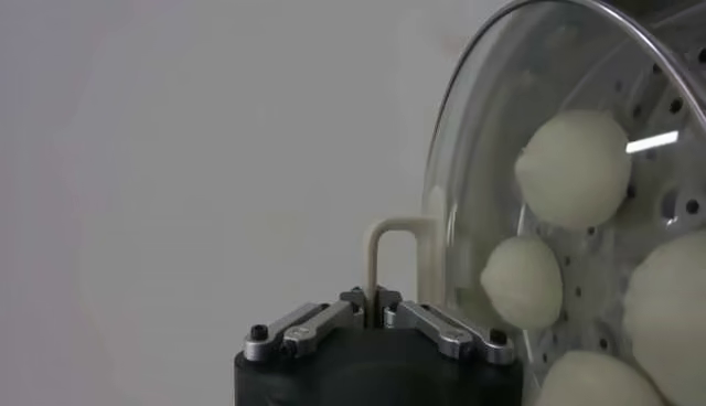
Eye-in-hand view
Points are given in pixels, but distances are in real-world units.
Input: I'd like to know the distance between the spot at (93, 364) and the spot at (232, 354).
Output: That's roughly 7.9 inches.
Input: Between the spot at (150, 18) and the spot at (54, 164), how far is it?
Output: About 10.4 inches, straight-line.
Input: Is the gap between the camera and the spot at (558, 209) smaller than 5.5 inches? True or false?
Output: False
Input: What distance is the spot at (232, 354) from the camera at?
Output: Around 20.8 inches.
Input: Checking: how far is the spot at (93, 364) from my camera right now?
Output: 20.5 inches or so.
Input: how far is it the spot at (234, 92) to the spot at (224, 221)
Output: Approximately 7.7 inches.
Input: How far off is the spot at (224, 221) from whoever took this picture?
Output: The camera is 21.5 inches from the spot at (224, 221).
